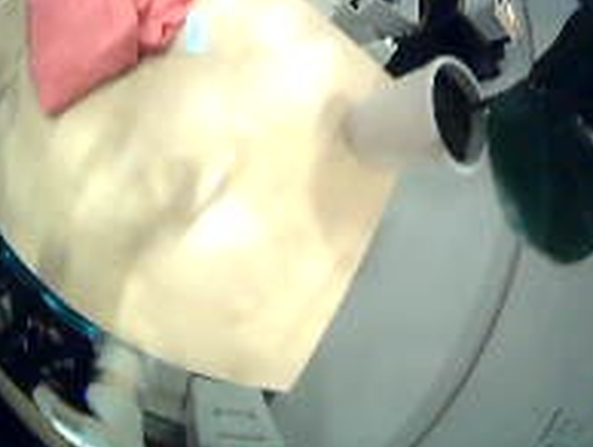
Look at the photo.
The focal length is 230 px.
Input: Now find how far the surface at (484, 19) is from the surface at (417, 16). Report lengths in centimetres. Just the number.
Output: 41.6
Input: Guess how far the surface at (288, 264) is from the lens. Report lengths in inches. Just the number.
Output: 17.6
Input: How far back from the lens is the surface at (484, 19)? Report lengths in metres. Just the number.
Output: 0.470
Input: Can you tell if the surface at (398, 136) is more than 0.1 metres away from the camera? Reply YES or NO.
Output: YES
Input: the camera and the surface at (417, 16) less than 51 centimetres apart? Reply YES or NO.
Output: NO
